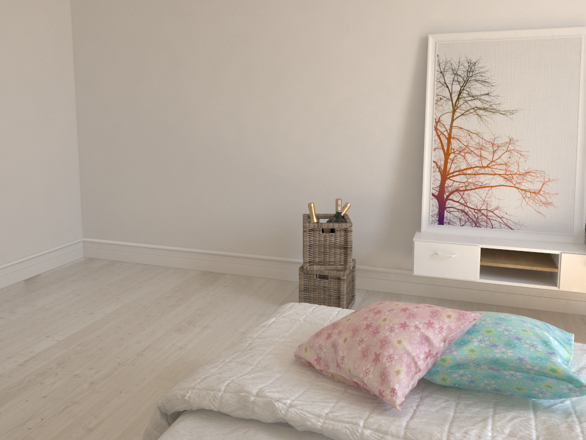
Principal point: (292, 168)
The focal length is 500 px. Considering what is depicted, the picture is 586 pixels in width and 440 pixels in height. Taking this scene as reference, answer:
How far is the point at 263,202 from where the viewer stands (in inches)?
137

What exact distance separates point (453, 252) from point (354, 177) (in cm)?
79

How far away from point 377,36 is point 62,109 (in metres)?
2.38

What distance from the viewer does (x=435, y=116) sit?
297cm

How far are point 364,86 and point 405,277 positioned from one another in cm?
123

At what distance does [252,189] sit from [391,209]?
958mm

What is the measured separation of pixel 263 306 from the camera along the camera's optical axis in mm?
3027

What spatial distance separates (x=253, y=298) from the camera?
315cm

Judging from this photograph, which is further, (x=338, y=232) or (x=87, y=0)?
(x=87, y=0)

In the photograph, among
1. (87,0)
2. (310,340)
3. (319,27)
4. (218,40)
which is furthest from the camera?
(87,0)

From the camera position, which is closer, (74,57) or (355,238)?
(355,238)

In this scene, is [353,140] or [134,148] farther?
[134,148]

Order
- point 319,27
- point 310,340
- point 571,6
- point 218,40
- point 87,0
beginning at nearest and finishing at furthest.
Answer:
point 310,340 → point 571,6 → point 319,27 → point 218,40 → point 87,0

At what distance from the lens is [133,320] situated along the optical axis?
9.27ft

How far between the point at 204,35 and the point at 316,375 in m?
2.73

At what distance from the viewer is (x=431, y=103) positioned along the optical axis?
298 centimetres

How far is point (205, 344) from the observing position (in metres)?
2.54

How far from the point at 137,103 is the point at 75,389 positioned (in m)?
2.15

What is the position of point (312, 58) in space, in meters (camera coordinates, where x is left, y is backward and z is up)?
(-0.12, -3.25, 0.71)

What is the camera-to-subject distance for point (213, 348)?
2.50 m

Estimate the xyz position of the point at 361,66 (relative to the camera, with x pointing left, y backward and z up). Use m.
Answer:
(-0.43, -3.16, 0.64)

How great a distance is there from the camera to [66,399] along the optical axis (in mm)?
2059

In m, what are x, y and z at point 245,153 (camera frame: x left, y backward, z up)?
(0.33, -3.49, 0.11)
